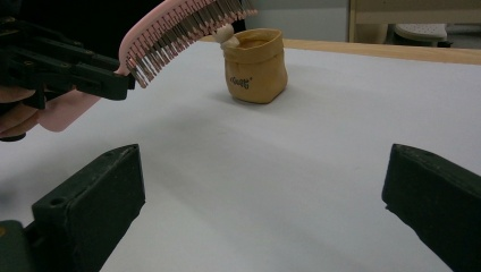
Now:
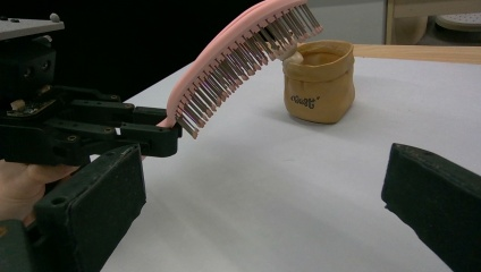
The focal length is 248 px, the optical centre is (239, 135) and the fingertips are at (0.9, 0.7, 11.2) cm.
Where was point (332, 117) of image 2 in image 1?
[265, 97]
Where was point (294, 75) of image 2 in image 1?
[230, 57]
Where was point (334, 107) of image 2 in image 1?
[265, 87]
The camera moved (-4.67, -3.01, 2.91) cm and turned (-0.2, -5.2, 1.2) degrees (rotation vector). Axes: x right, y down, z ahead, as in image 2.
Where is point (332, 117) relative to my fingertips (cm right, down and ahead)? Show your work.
In image 1: (265, 97)
Lens distortion: small
With the camera's turn undone = (265, 97) rotated by (0.2, 5.2, -1.2) degrees = (287, 95)
Disparity in x = 287 - 332 = -45 px
Pixels from centre = 287 - 239 = 48 px
Depth = (focal length · move right - pixels from centre · move ahead) / disparity = (248 · (-4.67) - 48 · 2.91) / (-45) = (-1158.16 - 139.68) / (-45) = -1297.84 / (-45) = 28.8 cm
Right of the camera = (x - centre x) · depth / focal length = (332 - 239) · 28.8 / 248 = 10.8 cm
Down from the camera = (y - centre y) · depth / focal length = (117 - 135) · 28.8 / 248 = -2.1 cm
From the fingertips = (right, down, depth) - fingertips = (10.8, -2.1, 28.8) - (0.9, 0.7, 11.2) = (9.9, -2.8, 17.6) cm
Between the fingers? no
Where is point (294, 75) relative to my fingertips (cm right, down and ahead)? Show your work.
In image 1: (230, 57)
Lens distortion: small
With the camera's turn undone = (230, 57) rotated by (0.2, 5.2, -1.2) degrees = (251, 56)
Disparity in x = 251 - 294 = -43 px
Pixels from centre = 251 - 239 = 12 px
Depth = (focal length · move right - pixels from centre · move ahead) / disparity = (248 · (-4.67) - 12 · 2.91) / (-43) = (-1158.16 - 34.92) / (-43) = -1193.08 / (-43) = 27.7 cm
Right of the camera = (x - centre x) · depth / focal length = (294 - 239) · 27.7 / 248 = 6.1 cm
Down from the camera = (y - centre y) · depth / focal length = (75 - 135) · 27.7 / 248 = -6.7 cm
From the fingertips = (right, down, depth) - fingertips = (6.1, -6.7, 27.7) - (0.9, 0.7, 11.2) = (5.2, -7.4, 16.5) cm
Between the fingers? no
